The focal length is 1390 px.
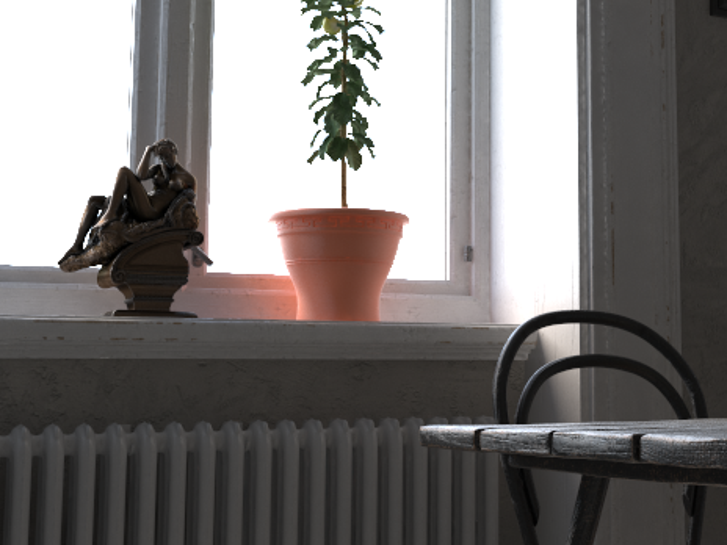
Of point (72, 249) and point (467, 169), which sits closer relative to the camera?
point (72, 249)

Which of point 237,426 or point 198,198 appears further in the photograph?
point 198,198

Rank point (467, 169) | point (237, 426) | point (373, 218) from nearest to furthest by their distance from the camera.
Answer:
point (237, 426), point (373, 218), point (467, 169)

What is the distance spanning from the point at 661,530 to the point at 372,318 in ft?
2.22

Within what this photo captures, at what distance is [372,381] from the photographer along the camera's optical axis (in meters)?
2.66

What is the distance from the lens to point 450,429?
74.0 inches

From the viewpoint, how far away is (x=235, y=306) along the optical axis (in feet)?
8.95

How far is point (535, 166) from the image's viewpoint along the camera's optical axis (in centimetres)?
277

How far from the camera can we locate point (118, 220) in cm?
252

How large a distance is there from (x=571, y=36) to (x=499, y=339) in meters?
0.61

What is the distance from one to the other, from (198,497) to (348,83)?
2.72 feet

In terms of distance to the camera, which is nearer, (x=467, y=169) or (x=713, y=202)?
(x=713, y=202)

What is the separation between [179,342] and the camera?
2.47 metres

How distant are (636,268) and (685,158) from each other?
269mm

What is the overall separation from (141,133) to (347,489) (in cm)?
78

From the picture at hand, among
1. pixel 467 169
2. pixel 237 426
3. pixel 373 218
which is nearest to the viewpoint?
pixel 237 426

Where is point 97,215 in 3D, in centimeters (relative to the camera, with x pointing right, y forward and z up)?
(-46, 255, 10)

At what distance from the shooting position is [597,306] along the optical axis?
2.58m

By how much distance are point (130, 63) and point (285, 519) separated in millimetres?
928

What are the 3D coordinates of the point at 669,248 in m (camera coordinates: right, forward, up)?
(0.59, 2.65, 0.05)

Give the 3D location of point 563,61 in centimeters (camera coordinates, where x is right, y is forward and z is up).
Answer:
(39, 268, 41)

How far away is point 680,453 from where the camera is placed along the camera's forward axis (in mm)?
1398

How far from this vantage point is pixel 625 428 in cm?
169
